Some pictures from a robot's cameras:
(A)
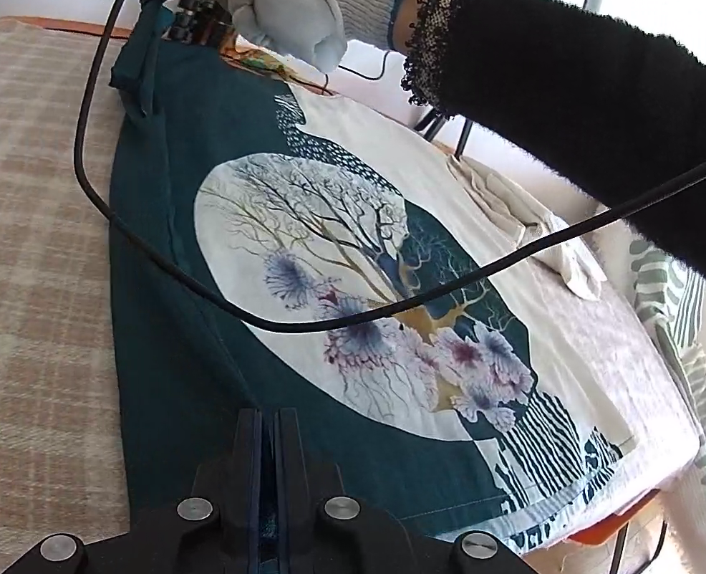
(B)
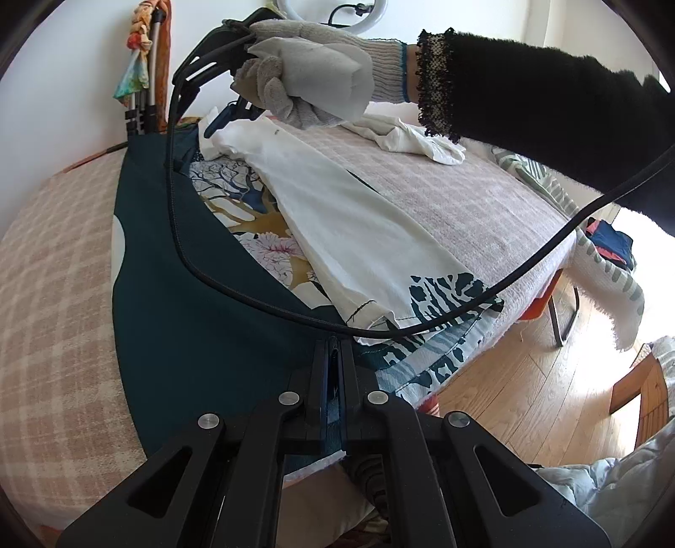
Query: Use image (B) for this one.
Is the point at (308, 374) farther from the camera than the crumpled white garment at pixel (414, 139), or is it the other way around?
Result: The crumpled white garment at pixel (414, 139)
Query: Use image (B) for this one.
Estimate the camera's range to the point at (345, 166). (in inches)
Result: 12.4 inches
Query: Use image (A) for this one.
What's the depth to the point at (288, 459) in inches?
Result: 3.7 inches
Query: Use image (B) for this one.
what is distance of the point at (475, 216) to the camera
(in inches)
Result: 11.3 inches
